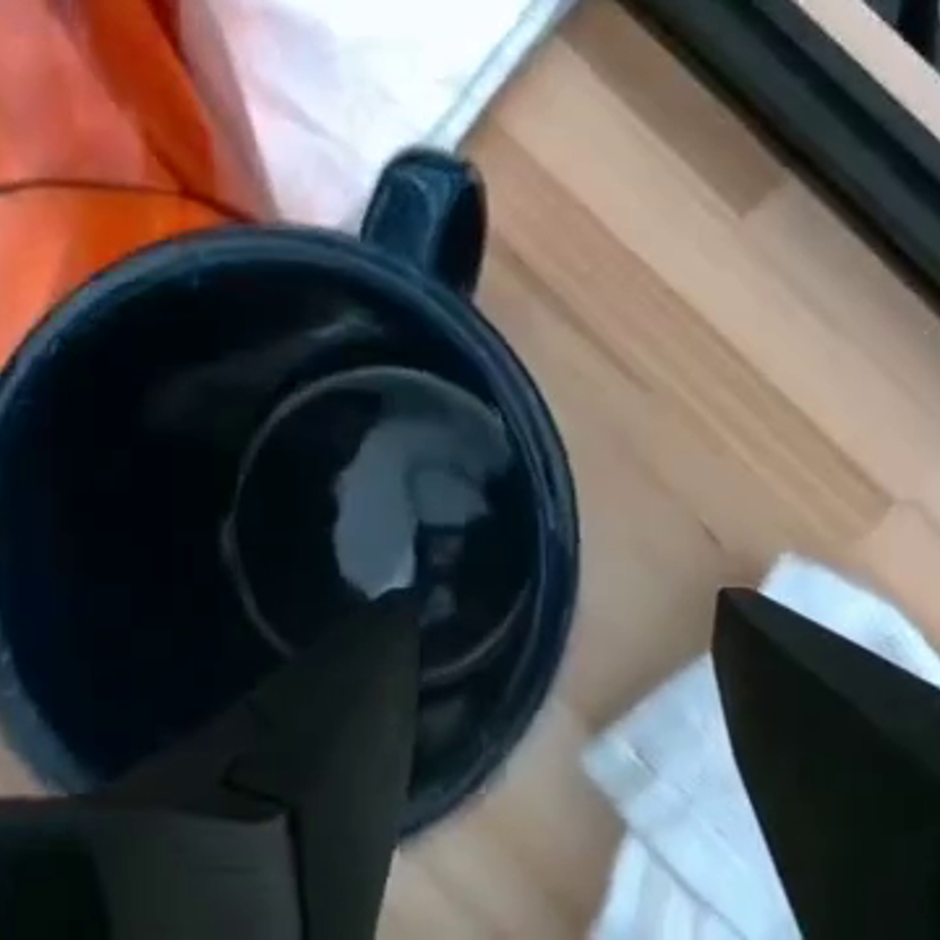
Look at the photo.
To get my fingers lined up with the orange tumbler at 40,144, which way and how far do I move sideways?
9.0 centimeters left

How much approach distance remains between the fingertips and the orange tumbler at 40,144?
5.9 centimeters

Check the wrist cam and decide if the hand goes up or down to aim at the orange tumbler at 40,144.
up

